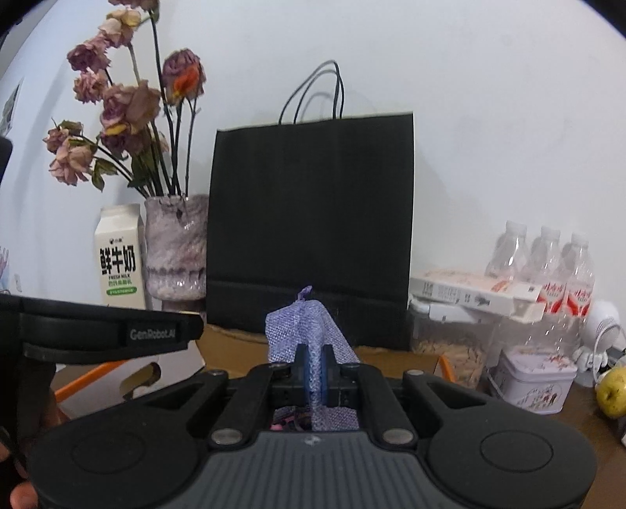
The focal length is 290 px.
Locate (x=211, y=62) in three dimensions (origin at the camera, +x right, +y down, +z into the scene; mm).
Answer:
(-193, -410, 400)

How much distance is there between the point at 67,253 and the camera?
620 mm

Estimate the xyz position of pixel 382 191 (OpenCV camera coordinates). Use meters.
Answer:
(0.067, -0.090, 0.273)

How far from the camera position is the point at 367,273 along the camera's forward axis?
0.976 ft

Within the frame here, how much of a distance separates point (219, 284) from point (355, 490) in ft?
1.122

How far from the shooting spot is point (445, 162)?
13.81 inches

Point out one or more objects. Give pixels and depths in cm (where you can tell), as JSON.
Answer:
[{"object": "purple woven drawstring pouch", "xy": [305, 333], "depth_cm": 15.1}, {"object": "clear container", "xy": [450, 352]}, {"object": "small printed tin", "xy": [536, 380], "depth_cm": 24.6}, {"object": "flat white carton", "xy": [470, 294], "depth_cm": 26.7}, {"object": "yellow-green apple", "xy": [612, 396]}]

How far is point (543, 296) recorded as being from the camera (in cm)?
30.1

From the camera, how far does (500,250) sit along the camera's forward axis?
343mm

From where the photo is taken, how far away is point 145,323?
0.124m

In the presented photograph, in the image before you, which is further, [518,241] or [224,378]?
[518,241]

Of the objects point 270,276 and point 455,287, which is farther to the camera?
point 270,276

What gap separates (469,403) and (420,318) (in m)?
0.248

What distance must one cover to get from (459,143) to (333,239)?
240 millimetres

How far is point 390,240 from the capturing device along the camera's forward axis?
0.924ft

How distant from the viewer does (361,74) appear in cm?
34.9

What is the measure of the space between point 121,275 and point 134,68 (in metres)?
0.499

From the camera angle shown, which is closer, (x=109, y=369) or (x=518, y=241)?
(x=109, y=369)
